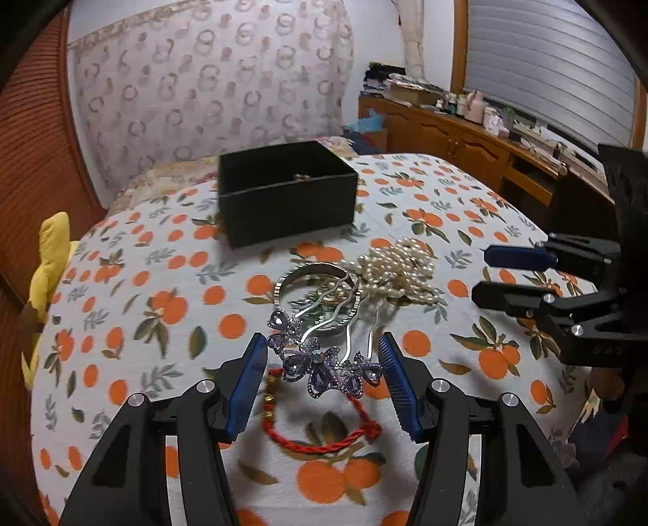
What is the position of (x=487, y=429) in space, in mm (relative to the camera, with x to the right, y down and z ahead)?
(55, 51, 58)

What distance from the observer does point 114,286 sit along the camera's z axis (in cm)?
18.9

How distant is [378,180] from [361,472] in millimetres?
343

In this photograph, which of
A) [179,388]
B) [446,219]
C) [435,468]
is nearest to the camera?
[435,468]

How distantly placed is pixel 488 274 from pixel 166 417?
265mm

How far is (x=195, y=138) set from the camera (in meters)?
1.599

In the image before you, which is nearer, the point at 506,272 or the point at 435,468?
the point at 435,468

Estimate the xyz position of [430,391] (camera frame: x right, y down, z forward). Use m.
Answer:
(0.036, 0.039, 0.072)

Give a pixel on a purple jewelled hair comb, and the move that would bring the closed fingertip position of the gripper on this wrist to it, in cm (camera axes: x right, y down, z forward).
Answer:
(324, 366), offset (0.1, 0.6, -2.3)

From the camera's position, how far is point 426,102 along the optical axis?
4.525 feet

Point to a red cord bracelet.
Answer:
(324, 441)

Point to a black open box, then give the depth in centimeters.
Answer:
[284,190], 20.1 centimeters

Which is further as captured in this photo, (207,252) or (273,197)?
(207,252)

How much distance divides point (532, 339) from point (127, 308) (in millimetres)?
359

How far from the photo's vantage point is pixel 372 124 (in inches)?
66.56

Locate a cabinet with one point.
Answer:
[466,142]

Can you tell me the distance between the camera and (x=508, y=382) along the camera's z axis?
13.2 cm

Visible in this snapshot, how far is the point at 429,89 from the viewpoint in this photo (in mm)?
1299

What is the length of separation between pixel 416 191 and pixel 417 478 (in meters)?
0.331

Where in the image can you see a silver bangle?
(284,283)

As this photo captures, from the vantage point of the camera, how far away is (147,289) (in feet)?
0.620

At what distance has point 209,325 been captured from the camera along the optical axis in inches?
6.59
